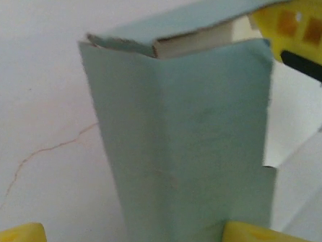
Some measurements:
The left-right offset of the paper box seen at (187, 161) with respect to the end effector is 15mm to the right.
